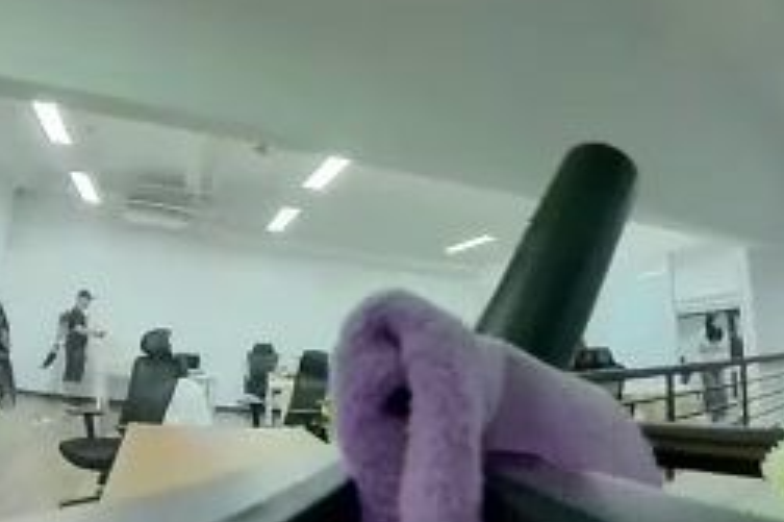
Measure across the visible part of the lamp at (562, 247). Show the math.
Actual size ≈ 4.0 cm
Edges: (526, 229), (607, 270)
Size in the image = √((607 - 526)² + (270 - 229)²) = 91 px
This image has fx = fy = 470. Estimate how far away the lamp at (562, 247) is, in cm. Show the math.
Depth = focal length × actual size / size in the image = 470 × 4.0 / 91 = 20.7 cm
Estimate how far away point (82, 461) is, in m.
2.05
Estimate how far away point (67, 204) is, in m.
4.83
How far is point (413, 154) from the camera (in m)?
2.50
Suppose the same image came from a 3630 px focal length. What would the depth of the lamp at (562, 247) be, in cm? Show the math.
Depth = focal length × actual size / size in the image = 3630 × 4.0 / 91 = 159.6 cm
